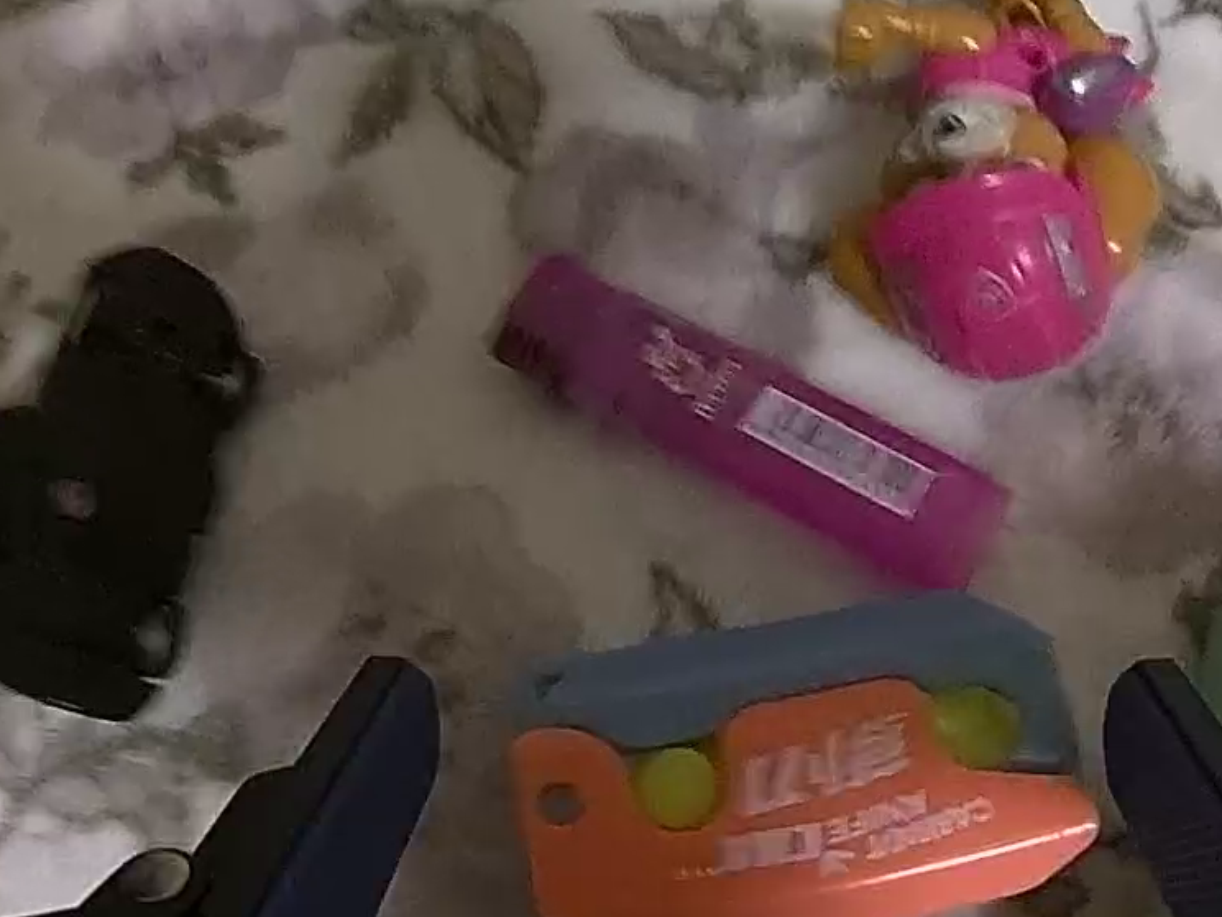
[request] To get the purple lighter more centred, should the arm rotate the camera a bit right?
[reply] yes
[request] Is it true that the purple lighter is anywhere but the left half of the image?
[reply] yes
